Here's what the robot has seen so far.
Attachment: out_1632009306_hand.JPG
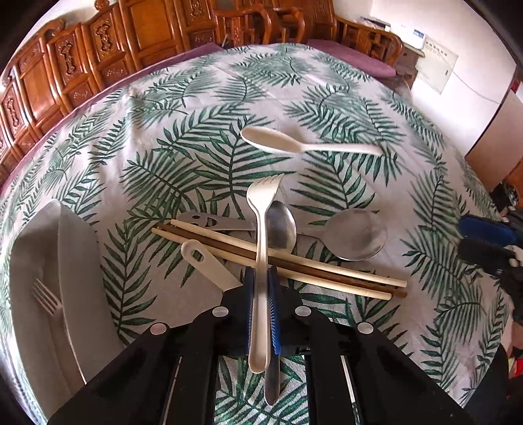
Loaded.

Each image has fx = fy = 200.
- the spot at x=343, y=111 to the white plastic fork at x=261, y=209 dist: 20.6cm
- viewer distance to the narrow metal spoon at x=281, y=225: 14.2cm
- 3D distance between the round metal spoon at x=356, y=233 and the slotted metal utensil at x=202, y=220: 12.1cm
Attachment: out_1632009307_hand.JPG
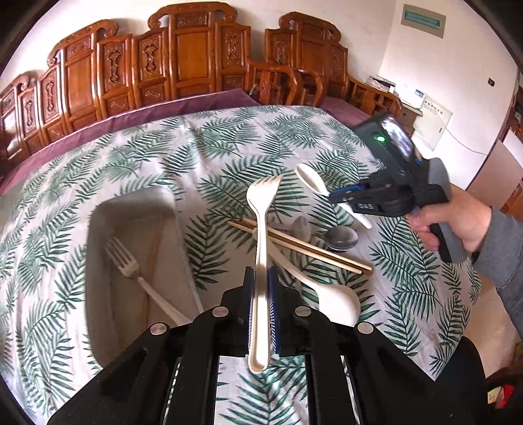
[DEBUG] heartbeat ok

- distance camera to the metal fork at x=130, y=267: 20.9cm
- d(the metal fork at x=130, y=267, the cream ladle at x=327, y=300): 23.8cm
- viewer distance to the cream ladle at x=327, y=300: 20.3cm
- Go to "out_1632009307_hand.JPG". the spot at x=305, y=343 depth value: 6.7cm
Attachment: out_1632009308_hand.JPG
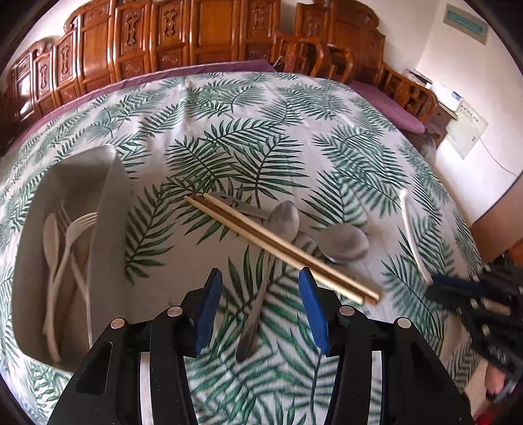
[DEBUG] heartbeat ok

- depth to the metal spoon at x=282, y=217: 18.2cm
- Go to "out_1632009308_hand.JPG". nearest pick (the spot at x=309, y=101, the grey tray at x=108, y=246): the grey tray at x=108, y=246
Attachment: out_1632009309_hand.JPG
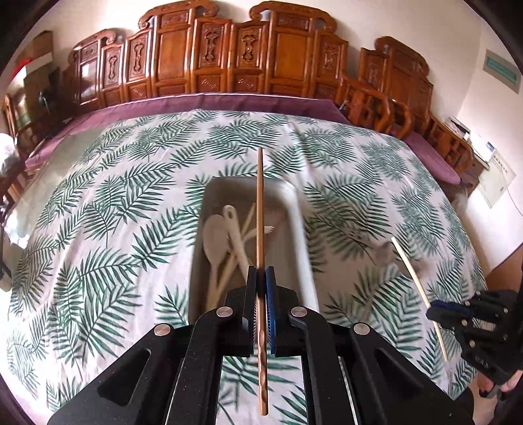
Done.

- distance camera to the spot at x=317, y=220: 30.7cm
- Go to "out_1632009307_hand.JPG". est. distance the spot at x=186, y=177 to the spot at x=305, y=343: 32.4cm
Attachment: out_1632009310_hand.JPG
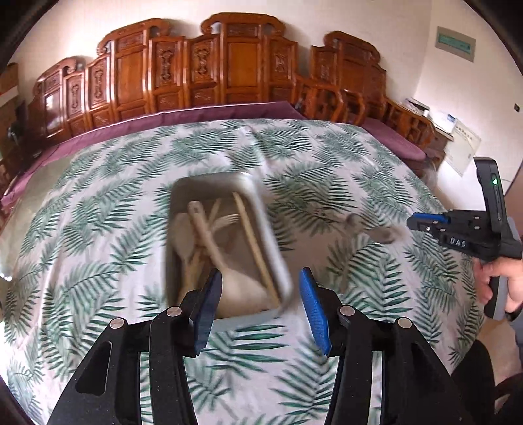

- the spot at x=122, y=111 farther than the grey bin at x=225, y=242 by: 61.9cm
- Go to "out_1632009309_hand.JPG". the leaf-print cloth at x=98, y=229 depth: 25.4cm
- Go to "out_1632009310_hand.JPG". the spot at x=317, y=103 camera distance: 85.9cm
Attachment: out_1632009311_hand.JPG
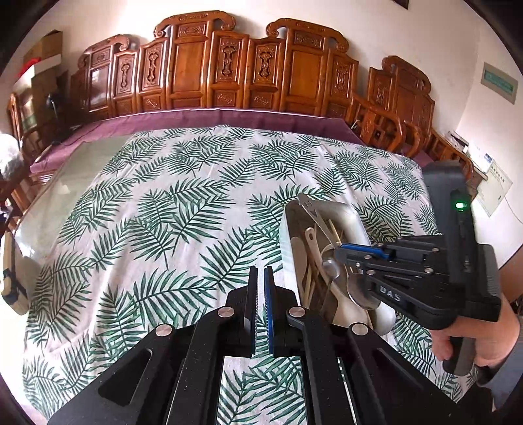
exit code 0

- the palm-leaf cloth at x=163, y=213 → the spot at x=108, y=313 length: 19.3cm
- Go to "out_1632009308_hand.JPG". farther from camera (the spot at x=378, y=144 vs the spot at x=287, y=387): the spot at x=378, y=144
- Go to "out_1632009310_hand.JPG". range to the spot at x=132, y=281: 21.7cm
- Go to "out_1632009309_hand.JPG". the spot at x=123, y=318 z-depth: 18.4cm
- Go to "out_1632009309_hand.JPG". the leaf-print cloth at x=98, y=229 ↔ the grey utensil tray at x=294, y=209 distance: 31.7cm
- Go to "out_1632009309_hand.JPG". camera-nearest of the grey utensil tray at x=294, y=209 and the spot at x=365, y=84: the grey utensil tray at x=294, y=209
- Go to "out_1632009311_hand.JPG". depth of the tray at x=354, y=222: 29.4cm
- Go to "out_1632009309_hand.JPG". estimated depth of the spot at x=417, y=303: 22.8cm
